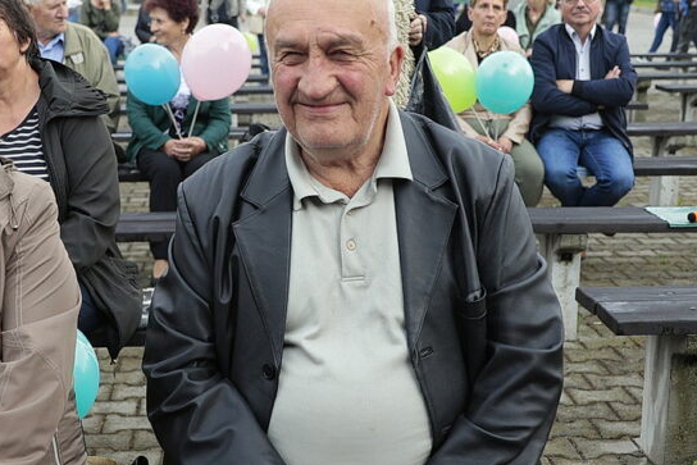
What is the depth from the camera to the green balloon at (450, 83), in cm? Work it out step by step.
Edges: (443, 46), (471, 108)
Physical size parallel to the image plane ≈ 35.9 cm
Apparent size = √((471 − 443)² + (108 − 46)²) = 68 px
Focal length ≈ 1110 px
Distance = focal length × physical size ÷ apparent size = 1110 × 35.9 ÷ 68 = 586.0 cm
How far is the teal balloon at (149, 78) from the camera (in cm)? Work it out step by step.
Edges: (152, 43), (153, 105)
Physical size parallel to the image plane ≈ 32.8 cm
Apparent size = √((153 − 152)² + (105 − 43)²) = 62 px
Distance = focal length × physical size ÷ apparent size = 1110 × 32.8 ÷ 62 = 587.2 cm
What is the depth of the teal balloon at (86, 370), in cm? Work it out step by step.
Edges: (81, 331), (81, 419)
Physical size parallel to the image plane ≈ 25.9 cm
Apparent size = 419 − 331 = 88 px
Distance = focal length × physical size ÷ apparent size = 1110 × 25.9 ÷ 88 = 326.7 cm
